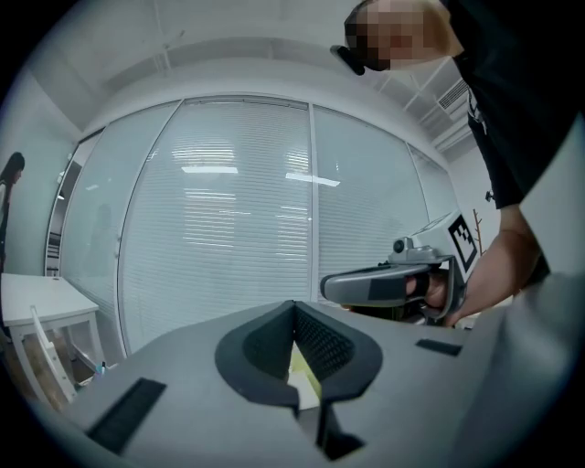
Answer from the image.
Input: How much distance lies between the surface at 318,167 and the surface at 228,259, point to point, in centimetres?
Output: 74.0
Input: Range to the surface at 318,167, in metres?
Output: 0.812
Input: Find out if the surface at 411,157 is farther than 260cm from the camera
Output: no
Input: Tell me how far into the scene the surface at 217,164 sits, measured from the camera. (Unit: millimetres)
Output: 694
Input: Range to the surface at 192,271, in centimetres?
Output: 57.5
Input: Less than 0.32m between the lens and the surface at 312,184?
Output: no
